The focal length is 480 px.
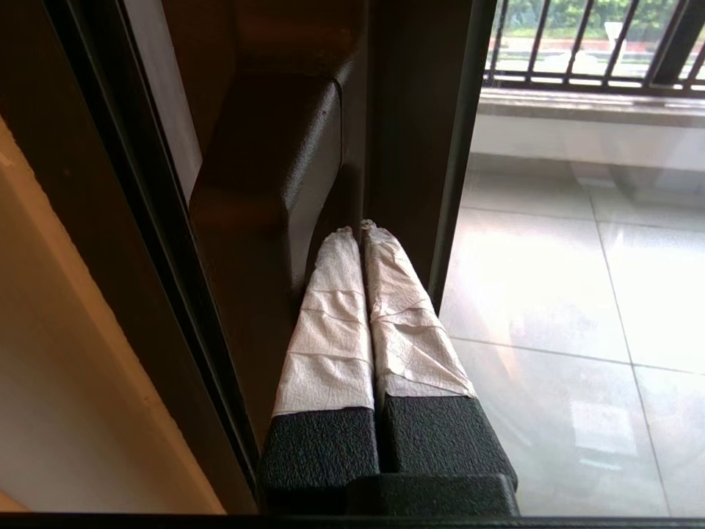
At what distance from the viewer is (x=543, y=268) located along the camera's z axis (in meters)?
1.63

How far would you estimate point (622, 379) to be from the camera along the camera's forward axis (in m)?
1.33

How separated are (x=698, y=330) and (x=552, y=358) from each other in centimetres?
44.4

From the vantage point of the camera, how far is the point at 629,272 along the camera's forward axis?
5.246 ft

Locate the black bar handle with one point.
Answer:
[264,184]

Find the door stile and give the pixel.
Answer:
(410, 110)

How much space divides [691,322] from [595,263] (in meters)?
0.31

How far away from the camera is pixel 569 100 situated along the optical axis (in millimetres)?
1955

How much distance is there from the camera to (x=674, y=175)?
1934 mm

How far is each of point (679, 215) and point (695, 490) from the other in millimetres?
1017

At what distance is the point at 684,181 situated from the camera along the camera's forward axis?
1891 mm

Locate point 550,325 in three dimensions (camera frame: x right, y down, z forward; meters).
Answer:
(0.586, 0.181, 1.466)

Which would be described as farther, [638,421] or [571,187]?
[571,187]

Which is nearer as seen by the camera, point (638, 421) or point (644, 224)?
point (638, 421)

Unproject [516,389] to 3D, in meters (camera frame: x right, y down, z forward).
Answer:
(0.438, 0.335, 1.312)

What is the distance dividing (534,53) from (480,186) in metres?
0.62

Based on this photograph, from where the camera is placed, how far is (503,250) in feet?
5.55

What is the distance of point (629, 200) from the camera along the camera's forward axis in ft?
6.03
